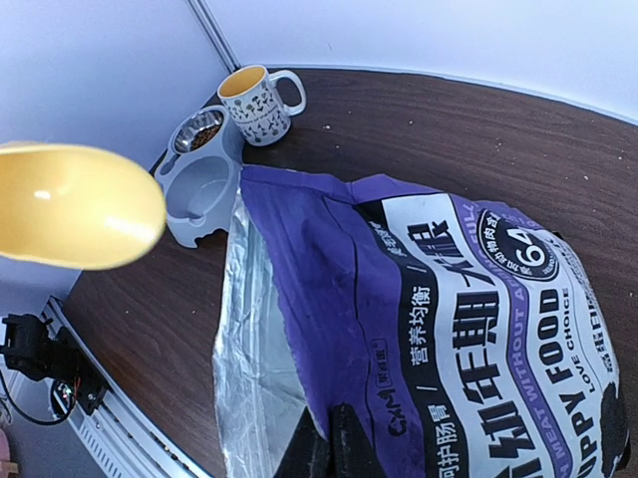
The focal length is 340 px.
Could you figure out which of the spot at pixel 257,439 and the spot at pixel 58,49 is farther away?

The spot at pixel 58,49.

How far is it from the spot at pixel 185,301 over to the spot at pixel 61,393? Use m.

About 0.328 m.

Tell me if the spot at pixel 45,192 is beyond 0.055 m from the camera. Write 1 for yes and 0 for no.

1

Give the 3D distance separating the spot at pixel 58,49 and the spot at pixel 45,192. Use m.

About 0.601 m.

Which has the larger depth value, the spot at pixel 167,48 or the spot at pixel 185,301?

The spot at pixel 167,48.

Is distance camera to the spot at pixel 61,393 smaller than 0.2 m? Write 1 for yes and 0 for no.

0

